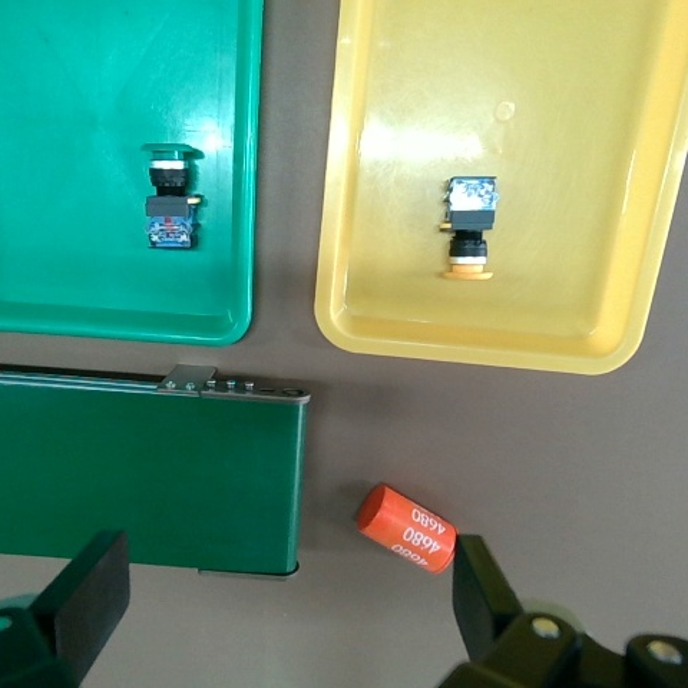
Operator: Which way, right or left, should the robot turn its wrist to bring the yellow tray at <564, 99> to the middle of the picture? Answer in JSON.
Robot: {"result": "right"}
Operator: Which way should the wrist camera pan, left or right, to push the green tray at <45, 93> out of the image soonest? Answer in JSON.
Robot: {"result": "right"}
Operator: Which side should I shove the yellow tray at <564, 99> from, right or left, so it slides out of the frame across the more distant side edge? Answer in JSON.
Robot: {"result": "right"}
Operator: Does the green tray at <45, 93> lie within pixel columns width / 2 to width? Answer in JSON.
Robot: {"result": "no"}
